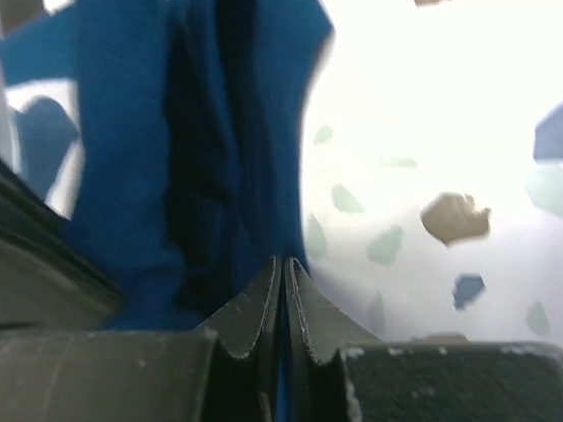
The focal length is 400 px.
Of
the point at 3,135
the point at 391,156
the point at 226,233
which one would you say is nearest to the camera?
the point at 391,156

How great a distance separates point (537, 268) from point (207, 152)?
0.12m

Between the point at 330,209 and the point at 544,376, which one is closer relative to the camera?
the point at 544,376

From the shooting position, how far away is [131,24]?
0.13 m

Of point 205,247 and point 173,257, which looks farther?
point 205,247

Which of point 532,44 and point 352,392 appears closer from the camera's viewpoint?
point 352,392

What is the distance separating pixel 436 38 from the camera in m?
0.11

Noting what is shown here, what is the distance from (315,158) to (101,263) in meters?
0.08

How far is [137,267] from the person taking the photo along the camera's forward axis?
4.72 inches

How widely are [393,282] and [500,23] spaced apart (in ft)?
0.25

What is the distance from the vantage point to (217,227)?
0.528 feet

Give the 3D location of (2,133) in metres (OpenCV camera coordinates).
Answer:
(-0.303, -0.084, 0.432)

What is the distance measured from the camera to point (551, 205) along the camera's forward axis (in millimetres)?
93

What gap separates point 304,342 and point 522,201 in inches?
2.57

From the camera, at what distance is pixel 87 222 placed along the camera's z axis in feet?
0.36

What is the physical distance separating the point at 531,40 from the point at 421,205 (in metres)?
0.05

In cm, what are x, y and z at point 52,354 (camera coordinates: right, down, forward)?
(-1.9, 1.2, 3.3)

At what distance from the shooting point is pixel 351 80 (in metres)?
0.13

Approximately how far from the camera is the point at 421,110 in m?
0.11

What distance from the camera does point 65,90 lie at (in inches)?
7.04

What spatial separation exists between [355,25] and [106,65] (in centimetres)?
7.9

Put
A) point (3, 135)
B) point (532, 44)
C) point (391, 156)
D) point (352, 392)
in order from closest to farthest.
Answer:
1. point (352, 392)
2. point (532, 44)
3. point (391, 156)
4. point (3, 135)

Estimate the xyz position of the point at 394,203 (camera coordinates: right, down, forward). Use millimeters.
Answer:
(35, -2, 122)
